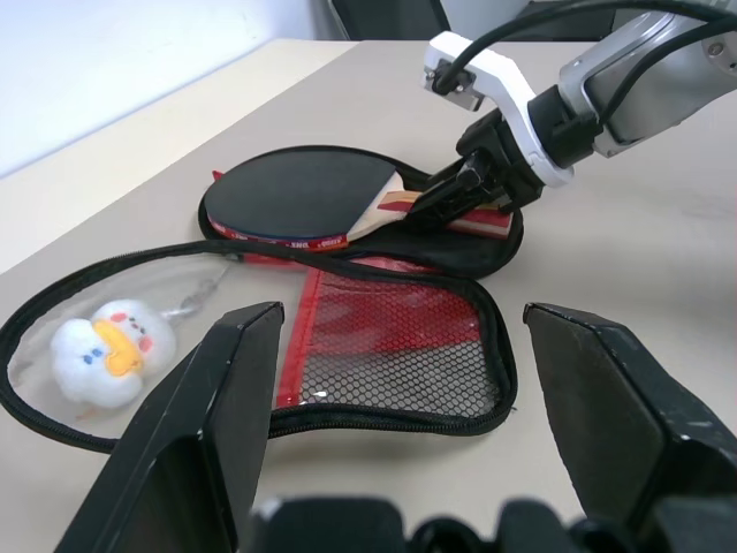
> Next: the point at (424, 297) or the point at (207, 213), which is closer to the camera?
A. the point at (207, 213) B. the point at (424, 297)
B
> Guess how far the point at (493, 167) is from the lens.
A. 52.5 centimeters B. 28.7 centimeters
B
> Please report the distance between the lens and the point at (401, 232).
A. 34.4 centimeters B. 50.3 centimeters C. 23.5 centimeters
A
